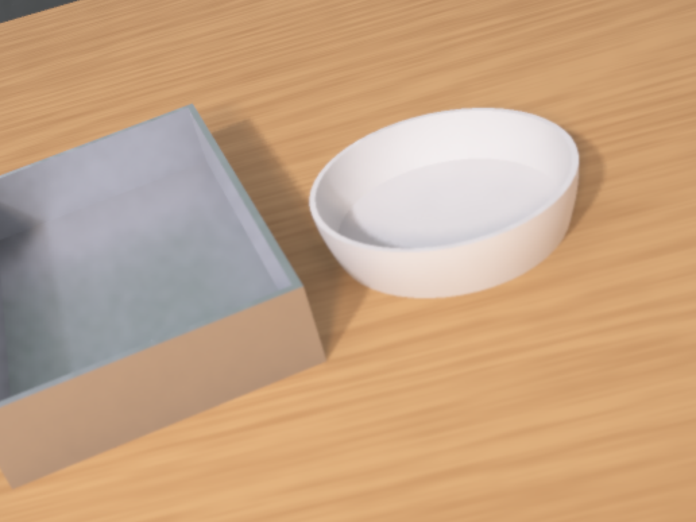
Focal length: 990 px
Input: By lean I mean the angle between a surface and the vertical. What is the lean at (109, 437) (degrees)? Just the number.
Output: 0
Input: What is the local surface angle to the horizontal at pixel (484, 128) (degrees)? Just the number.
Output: 80
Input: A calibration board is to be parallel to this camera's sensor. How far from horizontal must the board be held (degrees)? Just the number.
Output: 56
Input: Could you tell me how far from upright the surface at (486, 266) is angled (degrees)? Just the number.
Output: 13
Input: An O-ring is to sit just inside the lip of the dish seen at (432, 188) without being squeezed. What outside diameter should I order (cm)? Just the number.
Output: 6.2
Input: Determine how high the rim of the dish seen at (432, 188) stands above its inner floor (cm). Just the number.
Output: 1.3
